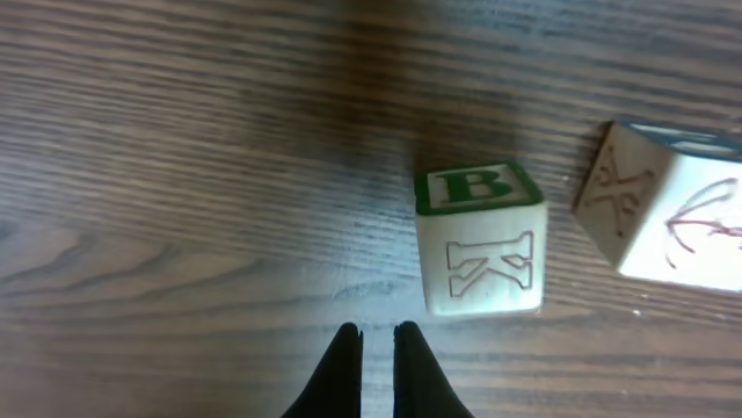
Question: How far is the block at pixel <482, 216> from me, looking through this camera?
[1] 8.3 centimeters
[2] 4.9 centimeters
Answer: 1

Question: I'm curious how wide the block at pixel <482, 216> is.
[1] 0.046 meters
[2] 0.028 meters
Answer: 2

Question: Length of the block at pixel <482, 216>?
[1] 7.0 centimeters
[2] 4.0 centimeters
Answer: 2

